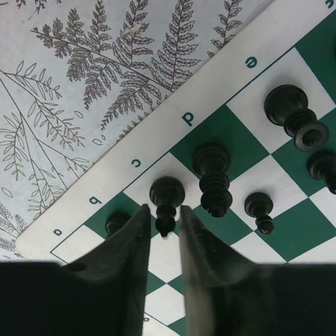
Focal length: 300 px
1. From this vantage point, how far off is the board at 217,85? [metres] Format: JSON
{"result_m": 0.138}
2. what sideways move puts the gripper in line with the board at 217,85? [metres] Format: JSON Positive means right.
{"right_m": 0.024}
